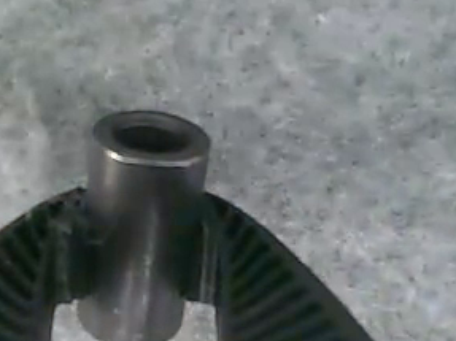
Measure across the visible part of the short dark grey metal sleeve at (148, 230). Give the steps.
Physical size: about 1.6 cm
Opposite edges: (92, 225), (193, 235)
Apparent size = sqrt((193 - 92)^2 + (235 - 225)^2) = 101 px
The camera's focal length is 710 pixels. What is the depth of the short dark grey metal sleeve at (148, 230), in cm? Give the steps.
Distance = focal length * physical size / apparent size = 710 * 1.6 / 101 = 11.2 cm
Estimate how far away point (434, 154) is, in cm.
13.3
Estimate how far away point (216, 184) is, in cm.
13.7
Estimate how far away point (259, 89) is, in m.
0.132
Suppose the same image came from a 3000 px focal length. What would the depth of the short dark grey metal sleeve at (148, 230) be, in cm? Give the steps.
Distance = focal length * physical size / apparent size = 3000 * 1.6 / 101 = 47.5 cm
